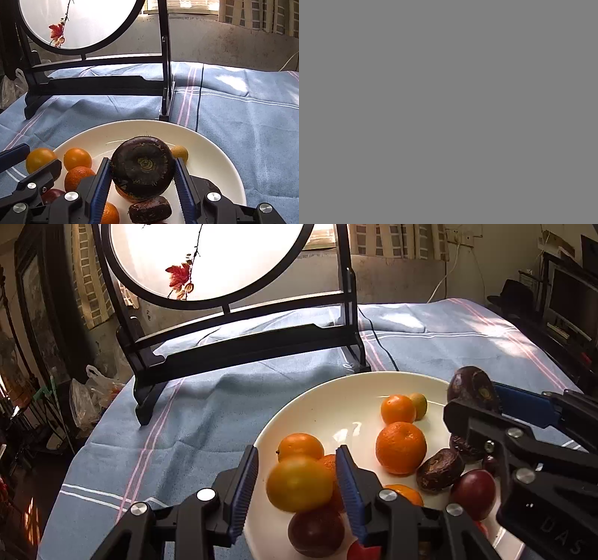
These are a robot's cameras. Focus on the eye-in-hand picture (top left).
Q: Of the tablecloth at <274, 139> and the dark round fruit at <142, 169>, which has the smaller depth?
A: The closer one is the dark round fruit.
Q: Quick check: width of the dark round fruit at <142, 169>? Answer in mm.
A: I'd put it at 40 mm.
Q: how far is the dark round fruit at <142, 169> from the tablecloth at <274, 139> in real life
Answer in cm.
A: Best guess: 26.2 cm.
